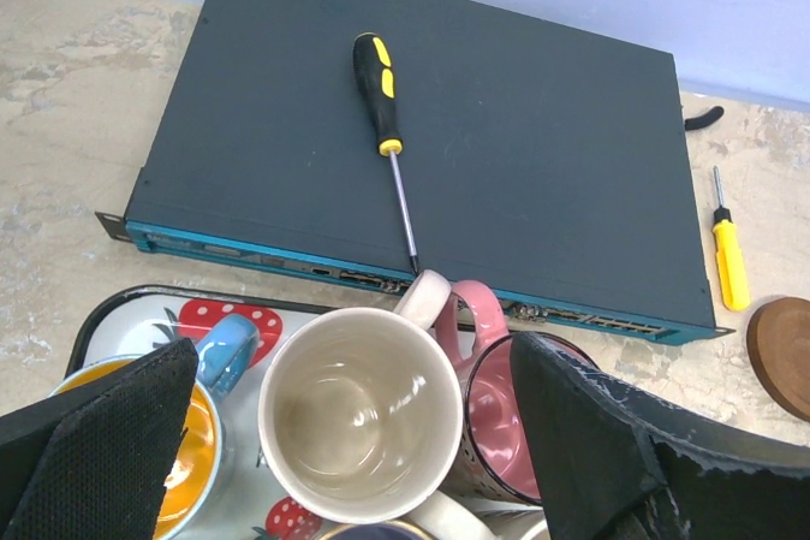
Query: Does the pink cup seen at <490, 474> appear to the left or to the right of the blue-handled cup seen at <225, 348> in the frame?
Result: right
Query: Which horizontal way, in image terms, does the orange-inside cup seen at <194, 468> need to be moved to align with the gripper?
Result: right
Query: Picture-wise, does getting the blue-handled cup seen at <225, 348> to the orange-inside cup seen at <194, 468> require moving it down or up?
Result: down
